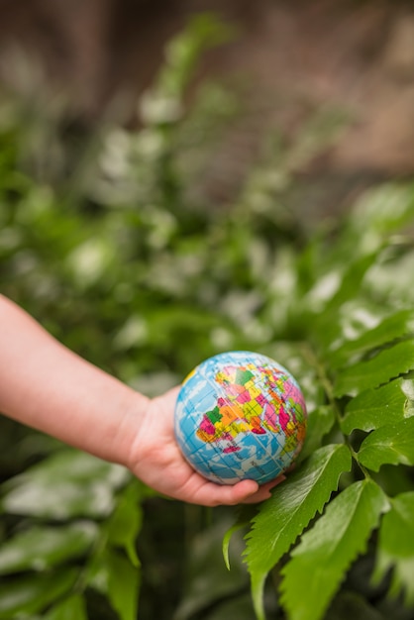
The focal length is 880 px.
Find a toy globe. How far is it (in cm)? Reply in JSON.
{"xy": [240, 418], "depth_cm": 46.3}
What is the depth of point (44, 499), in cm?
63.3
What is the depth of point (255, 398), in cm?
46.7
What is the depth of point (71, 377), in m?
0.532
